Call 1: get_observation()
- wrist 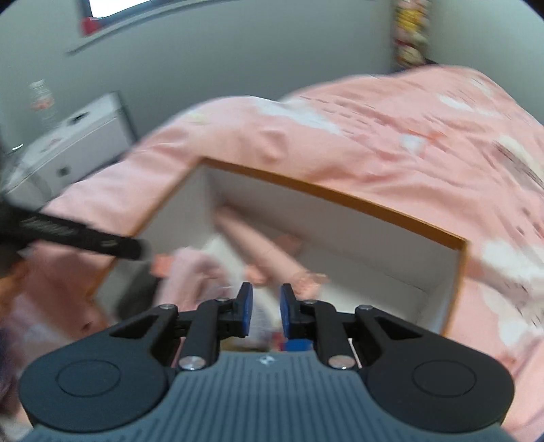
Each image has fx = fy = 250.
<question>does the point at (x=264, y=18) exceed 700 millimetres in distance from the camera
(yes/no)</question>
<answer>yes</answer>
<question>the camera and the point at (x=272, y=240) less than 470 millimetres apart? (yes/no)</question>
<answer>yes</answer>
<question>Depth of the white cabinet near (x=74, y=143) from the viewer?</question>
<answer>roughly 560 millimetres</answer>
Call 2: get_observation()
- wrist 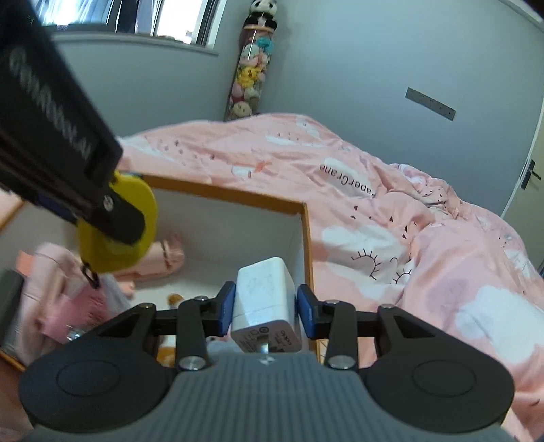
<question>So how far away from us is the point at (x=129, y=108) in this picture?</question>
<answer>roughly 1299 millimetres</answer>
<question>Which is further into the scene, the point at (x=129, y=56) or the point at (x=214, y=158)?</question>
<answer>the point at (x=129, y=56)</answer>
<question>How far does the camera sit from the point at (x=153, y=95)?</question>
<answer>roughly 1416 millimetres</answer>
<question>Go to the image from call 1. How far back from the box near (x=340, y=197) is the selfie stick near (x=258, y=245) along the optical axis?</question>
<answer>roughly 83 millimetres</answer>
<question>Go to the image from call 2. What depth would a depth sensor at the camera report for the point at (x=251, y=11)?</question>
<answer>roughly 1638 millimetres</answer>
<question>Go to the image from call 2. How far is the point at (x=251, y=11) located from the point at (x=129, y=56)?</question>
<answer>roughly 1255 millimetres</answer>
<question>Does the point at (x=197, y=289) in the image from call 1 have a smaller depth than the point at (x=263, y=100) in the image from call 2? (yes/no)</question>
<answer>yes</answer>
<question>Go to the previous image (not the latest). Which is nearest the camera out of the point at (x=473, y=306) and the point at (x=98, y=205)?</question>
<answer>the point at (x=473, y=306)</answer>
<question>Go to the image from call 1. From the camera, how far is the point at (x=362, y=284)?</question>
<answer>roughly 273 millimetres</answer>
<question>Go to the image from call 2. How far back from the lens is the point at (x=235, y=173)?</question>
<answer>roughly 544 millimetres</answer>
